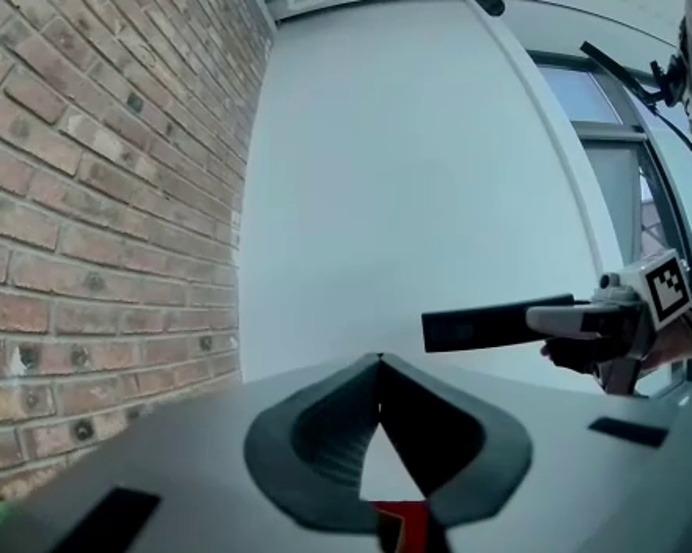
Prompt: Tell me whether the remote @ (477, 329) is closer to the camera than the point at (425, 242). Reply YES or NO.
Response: YES

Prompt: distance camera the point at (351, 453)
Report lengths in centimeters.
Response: 9.2 centimeters

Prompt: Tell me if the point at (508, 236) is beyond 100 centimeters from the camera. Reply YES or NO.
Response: NO

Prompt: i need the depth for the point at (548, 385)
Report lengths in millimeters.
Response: 480 millimeters

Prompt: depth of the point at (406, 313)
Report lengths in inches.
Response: 23.2 inches

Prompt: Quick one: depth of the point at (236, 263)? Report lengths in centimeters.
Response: 70.6 centimeters

